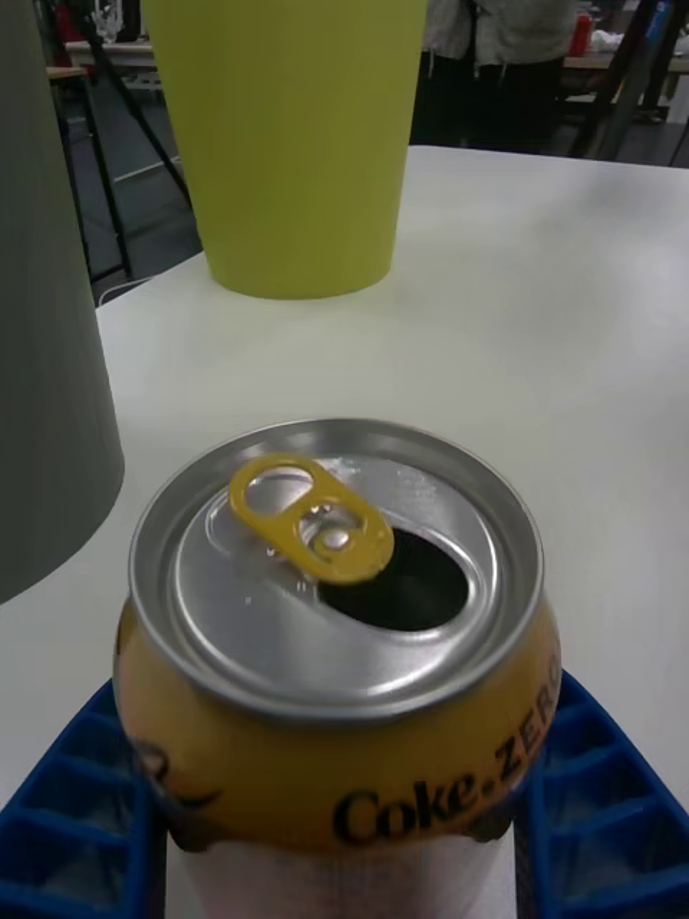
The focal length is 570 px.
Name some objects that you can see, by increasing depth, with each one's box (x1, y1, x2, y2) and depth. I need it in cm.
gray cup: [0, 0, 123, 603]; 22.0 cm
yellow-green cup: [145, 0, 426, 299]; 34.6 cm

